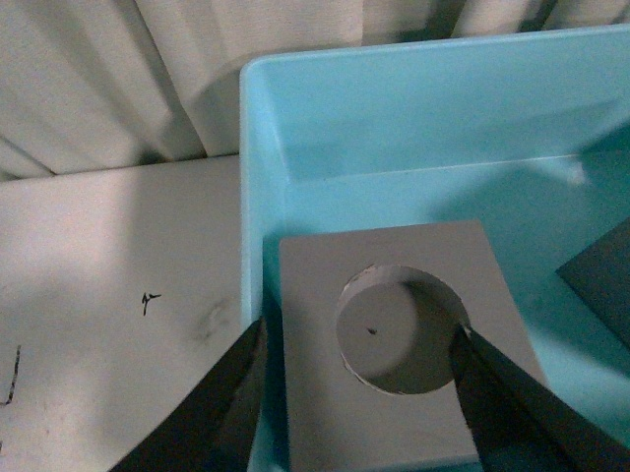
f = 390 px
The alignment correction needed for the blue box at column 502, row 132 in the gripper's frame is 4.7 inches to the right and 0.1 inches up.
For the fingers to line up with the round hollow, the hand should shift 1.1 inches to the right.
